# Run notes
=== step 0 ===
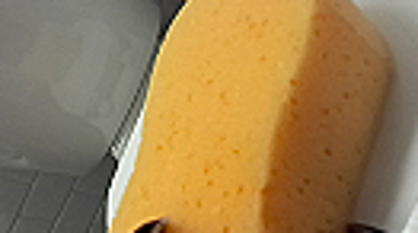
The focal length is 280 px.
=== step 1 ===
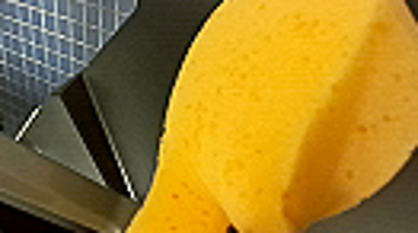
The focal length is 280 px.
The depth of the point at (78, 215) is 20.9 centimetres.
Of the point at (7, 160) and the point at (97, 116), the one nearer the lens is the point at (7, 160).
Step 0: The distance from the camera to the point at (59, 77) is 33.7 centimetres.
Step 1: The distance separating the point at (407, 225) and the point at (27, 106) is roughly 108.4 centimetres.
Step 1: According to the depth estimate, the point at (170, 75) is 30.8 centimetres from the camera.
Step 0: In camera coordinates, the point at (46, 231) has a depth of 65.5 centimetres.
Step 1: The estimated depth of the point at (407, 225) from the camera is 19.4 centimetres.
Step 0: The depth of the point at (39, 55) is 32.4 centimetres.
